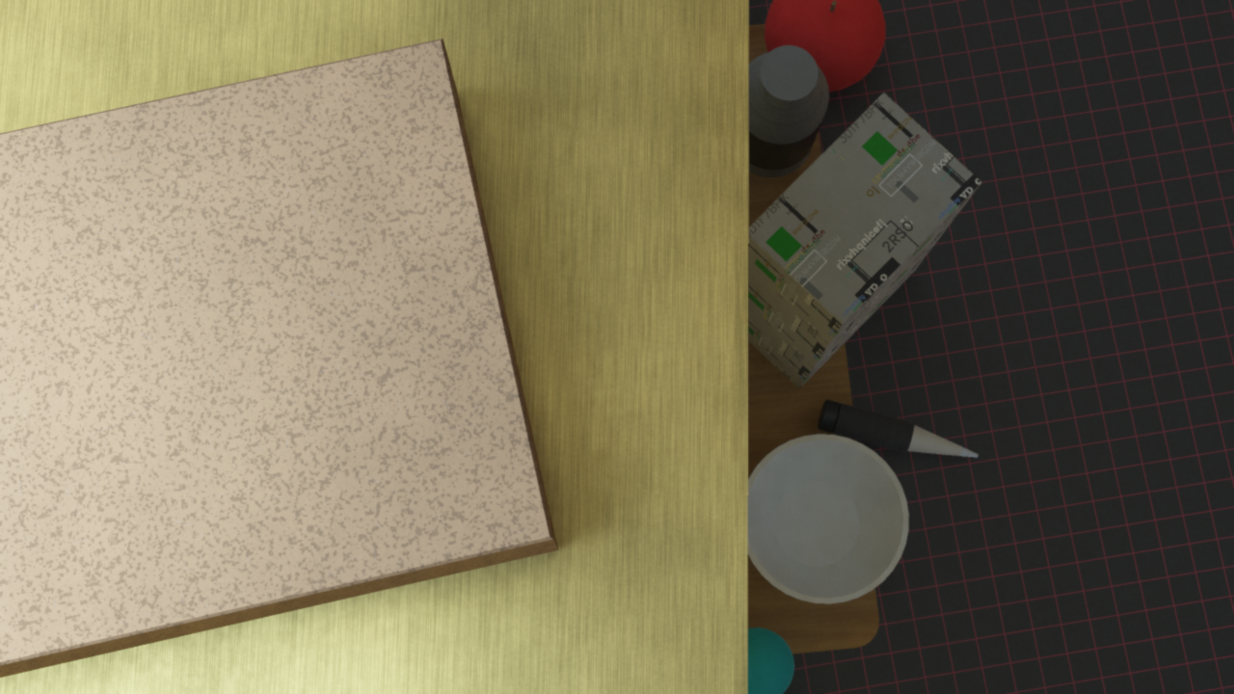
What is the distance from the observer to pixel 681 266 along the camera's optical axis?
19.88 inches

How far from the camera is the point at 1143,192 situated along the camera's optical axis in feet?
3.152

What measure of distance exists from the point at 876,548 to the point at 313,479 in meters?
0.515

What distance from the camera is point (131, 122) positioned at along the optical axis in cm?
46.7

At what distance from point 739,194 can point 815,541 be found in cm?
44.3

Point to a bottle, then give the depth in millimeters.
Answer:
(784, 110), 875 millimeters

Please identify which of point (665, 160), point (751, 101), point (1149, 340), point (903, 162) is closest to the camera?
point (665, 160)

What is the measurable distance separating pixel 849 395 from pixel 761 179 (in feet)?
0.441

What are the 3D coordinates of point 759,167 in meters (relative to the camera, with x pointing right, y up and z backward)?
(0.080, 0.102, -0.946)

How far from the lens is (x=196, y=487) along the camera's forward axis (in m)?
0.448

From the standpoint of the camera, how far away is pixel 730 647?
48.4 cm

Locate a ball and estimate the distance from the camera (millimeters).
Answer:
(767, 662), 871 millimeters

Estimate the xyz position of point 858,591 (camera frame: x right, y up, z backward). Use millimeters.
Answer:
(127, -129, -881)

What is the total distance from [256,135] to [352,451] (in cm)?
9.3

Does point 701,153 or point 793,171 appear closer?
point 701,153

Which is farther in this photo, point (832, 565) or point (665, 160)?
point (832, 565)

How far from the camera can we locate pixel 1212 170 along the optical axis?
0.963 m

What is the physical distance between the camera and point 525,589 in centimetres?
48.7

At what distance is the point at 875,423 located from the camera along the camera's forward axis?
917mm
